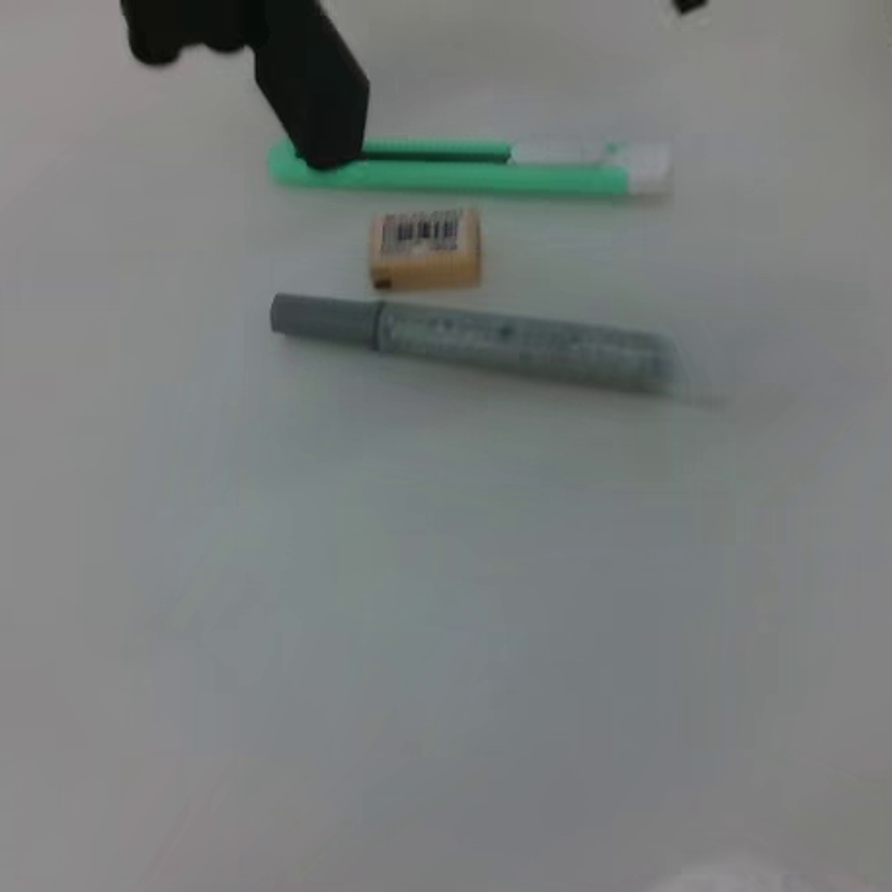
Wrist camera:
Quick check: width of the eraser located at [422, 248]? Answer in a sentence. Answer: I'd estimate 3.1 cm.
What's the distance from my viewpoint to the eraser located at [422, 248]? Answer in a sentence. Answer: The eraser located at [422, 248] sits about 34.1 cm away.
